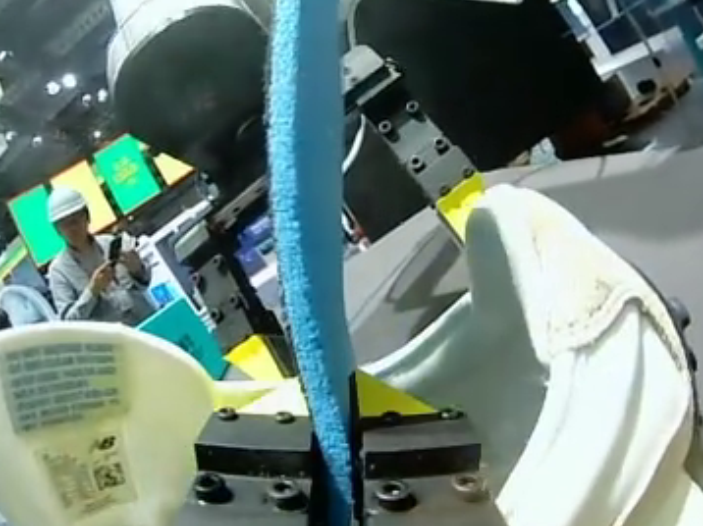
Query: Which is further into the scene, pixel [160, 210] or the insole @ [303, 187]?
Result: pixel [160, 210]
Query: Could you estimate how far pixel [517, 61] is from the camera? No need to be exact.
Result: 7 ft
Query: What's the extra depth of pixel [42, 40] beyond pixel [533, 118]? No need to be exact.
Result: 4 ft
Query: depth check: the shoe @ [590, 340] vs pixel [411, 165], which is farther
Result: pixel [411, 165]
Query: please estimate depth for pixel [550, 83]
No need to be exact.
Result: 7 ft
